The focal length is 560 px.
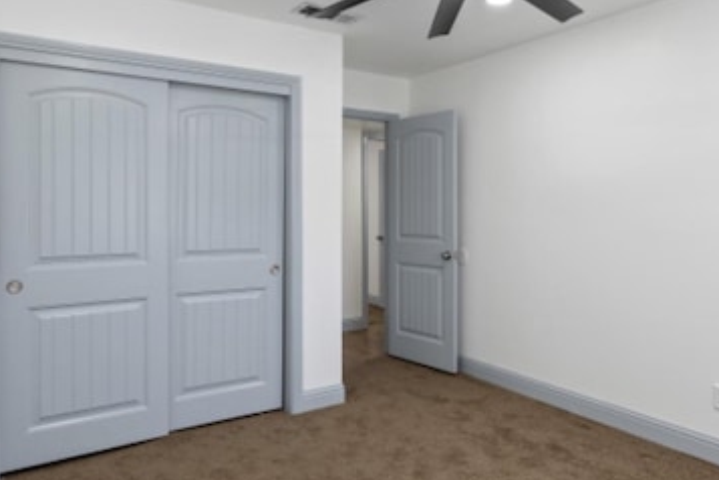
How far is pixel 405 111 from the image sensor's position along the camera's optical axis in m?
5.00

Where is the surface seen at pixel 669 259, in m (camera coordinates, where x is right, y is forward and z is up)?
(1.78, 3.04, -0.11)

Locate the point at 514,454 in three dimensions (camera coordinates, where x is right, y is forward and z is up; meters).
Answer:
(0.85, 2.97, -1.16)

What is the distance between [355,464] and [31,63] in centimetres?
261

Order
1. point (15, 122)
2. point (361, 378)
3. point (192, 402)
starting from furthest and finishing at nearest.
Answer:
point (361, 378), point (192, 402), point (15, 122)

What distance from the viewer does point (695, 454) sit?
2.89 metres

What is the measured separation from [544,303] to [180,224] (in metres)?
2.46

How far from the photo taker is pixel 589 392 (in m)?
3.51

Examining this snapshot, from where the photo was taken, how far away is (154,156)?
3248 millimetres

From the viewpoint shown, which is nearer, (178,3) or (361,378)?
(178,3)

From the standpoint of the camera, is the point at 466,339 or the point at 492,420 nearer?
the point at 492,420

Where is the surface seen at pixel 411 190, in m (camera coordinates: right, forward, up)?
(0.46, 4.69, 0.42)

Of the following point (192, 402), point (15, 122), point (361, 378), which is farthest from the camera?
point (361, 378)

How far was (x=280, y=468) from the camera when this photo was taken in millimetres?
2898

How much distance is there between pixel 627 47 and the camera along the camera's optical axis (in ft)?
10.6

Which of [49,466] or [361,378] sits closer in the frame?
[49,466]

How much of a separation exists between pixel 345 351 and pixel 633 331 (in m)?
2.72

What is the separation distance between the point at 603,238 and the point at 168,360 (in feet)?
9.00

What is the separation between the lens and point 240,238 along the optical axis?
360 cm

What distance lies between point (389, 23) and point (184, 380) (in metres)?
2.53

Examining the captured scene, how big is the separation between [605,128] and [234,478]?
2917 mm

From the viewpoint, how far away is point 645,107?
314 cm

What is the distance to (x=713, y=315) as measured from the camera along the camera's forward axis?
2.83 m
